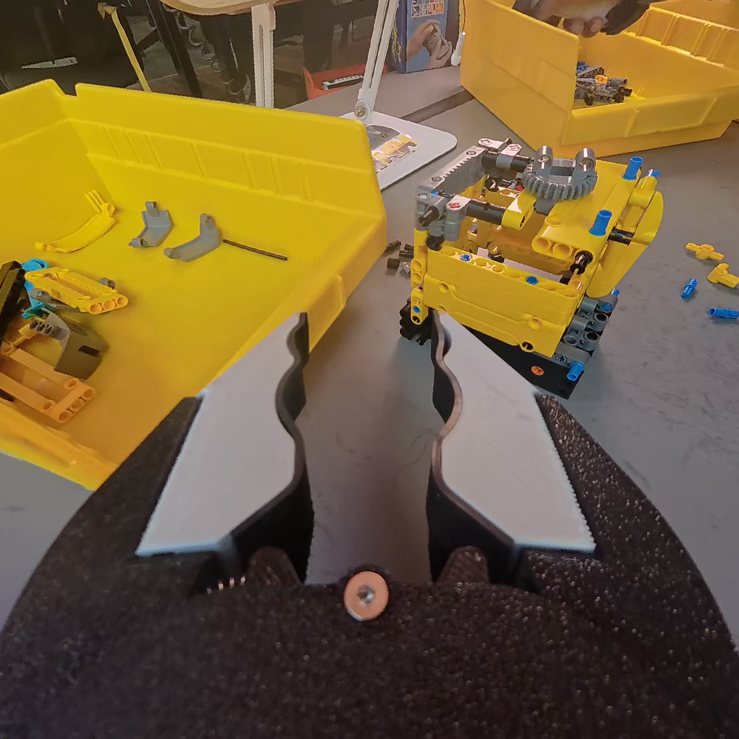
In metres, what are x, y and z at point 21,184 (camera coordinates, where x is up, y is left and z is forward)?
(0.144, 0.269, 0.296)

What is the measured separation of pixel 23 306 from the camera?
27.4 cm

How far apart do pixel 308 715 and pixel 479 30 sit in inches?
23.37

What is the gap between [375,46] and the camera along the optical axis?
0.374m

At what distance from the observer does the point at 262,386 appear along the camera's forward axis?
0.320 ft

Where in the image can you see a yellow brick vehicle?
(527,264)

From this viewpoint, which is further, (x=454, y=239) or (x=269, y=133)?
(x=269, y=133)

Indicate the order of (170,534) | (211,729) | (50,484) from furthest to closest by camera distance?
(50,484) > (170,534) > (211,729)

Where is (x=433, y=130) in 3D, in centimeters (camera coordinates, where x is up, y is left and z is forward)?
(27.7, -7.6, 42.8)

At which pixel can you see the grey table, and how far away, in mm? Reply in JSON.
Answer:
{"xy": [659, 465], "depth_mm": 183}

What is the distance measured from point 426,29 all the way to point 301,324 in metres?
0.639

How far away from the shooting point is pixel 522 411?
8.9 centimetres

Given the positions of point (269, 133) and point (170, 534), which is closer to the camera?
point (170, 534)

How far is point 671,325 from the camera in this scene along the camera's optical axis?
235 mm

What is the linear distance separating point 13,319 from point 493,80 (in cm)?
52.2

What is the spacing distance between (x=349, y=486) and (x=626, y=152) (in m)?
0.427

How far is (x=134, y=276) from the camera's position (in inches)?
11.71

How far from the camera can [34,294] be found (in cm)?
24.0

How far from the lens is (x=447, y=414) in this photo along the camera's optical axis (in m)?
0.107
